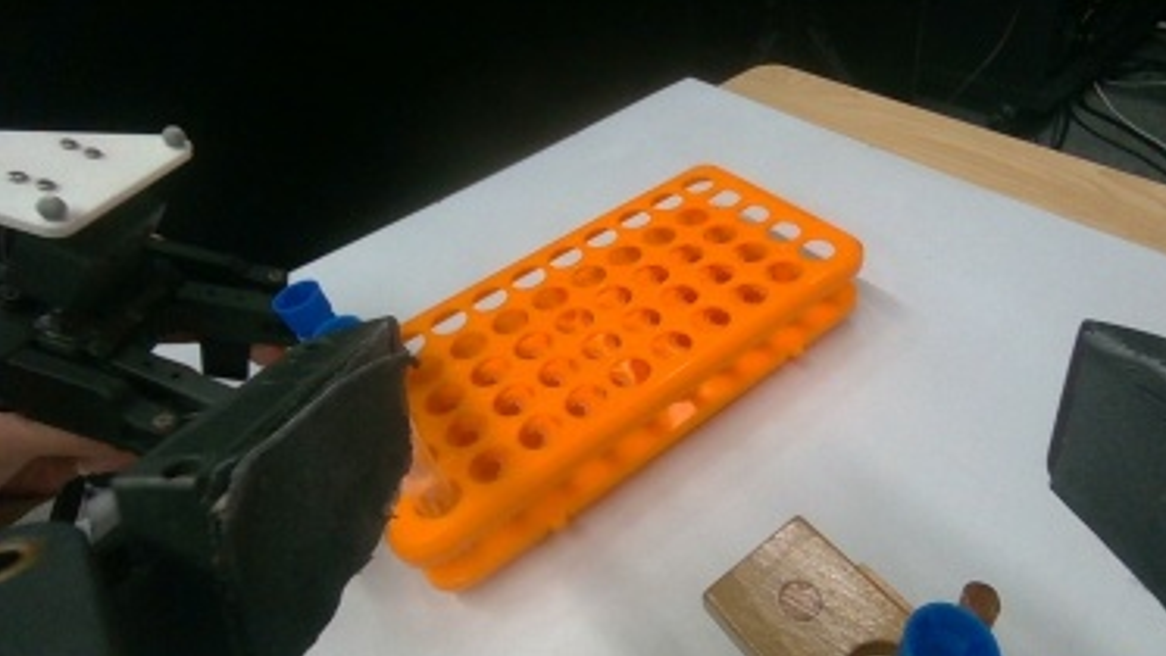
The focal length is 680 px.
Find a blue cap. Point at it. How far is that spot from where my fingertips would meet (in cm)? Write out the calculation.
Where the fingertips would meet: at (712, 347), depth ≈ 11.2 cm
Blue cap: at (948, 645), depth ≈ 12.0 cm
Forward = object depth - fingertip depth = 12.0 - 11.2 = 0.8 cm
Right of the fingertips ≈ 4.3 cm
Down from the fingertips ≈ 5.3 cm
Total distance = sqrt(forward^2 + right^2 + down^2) = sqrt(0.8^2 + 4.3^2 + 5.3^2) = 6.9 cm
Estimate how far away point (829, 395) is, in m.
0.32
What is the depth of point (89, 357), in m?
0.22
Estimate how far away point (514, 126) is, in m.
1.27
